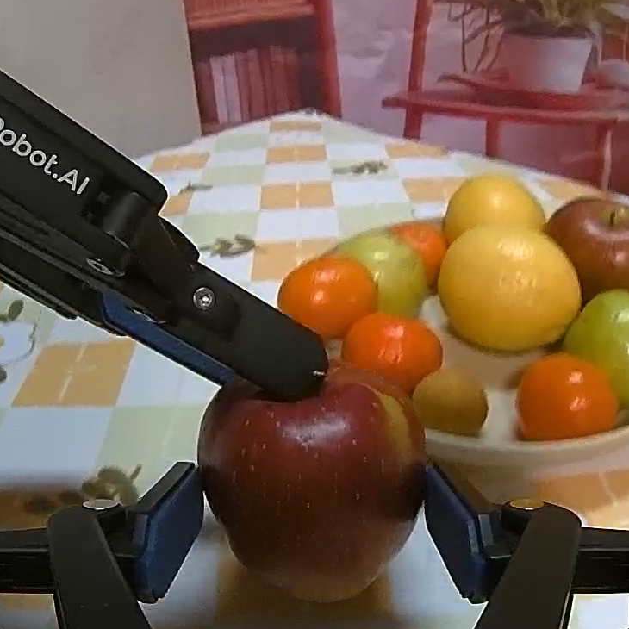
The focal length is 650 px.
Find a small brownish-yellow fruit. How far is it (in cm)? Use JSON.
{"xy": [451, 399], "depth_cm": 22.9}
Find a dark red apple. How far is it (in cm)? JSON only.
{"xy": [613, 244], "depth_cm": 26.4}
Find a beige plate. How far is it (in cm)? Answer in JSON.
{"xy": [499, 450], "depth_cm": 20.1}
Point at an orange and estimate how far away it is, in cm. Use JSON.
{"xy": [566, 399], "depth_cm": 20.7}
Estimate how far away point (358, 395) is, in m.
0.131
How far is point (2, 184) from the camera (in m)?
0.100
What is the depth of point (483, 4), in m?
0.822
